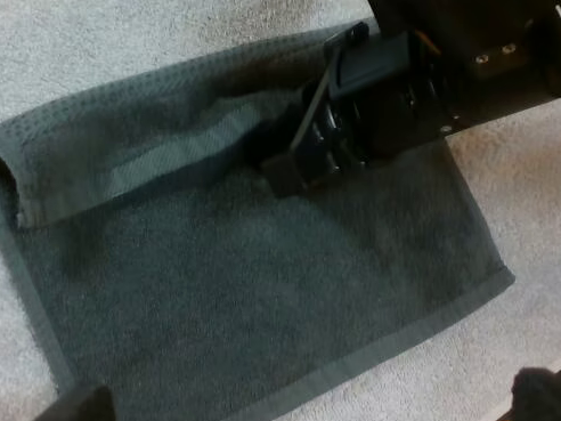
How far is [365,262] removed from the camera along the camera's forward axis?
425 millimetres

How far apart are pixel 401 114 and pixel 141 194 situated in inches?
5.89

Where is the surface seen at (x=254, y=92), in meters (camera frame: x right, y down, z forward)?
(-0.016, -0.072, 0.429)

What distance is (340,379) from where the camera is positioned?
0.396 meters

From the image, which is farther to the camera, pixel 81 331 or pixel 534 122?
pixel 534 122

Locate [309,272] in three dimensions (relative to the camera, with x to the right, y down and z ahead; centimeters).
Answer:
(1.7, 3.7, 41.0)

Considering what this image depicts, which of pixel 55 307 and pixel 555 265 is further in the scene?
pixel 555 265

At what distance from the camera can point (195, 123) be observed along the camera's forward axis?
41.1 cm

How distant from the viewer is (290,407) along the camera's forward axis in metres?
0.381

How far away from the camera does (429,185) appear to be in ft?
1.509

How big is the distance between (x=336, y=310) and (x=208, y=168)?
0.113 m

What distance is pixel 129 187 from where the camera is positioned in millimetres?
387

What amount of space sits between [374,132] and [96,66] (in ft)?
0.554

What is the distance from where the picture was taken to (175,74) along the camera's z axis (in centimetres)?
41.6

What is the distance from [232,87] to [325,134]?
98mm

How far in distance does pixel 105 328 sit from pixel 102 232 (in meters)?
0.052

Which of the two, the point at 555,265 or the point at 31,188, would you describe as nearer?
the point at 31,188

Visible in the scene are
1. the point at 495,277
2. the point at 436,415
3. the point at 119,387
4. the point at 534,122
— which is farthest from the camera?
the point at 534,122

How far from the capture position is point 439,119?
33.2 cm

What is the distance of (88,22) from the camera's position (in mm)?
414

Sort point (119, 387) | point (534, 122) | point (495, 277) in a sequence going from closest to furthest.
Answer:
point (119, 387) < point (495, 277) < point (534, 122)

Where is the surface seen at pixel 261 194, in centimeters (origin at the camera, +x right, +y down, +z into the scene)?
(-1.1, -1.0, 41.4)

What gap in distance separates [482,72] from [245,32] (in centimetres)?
19.1
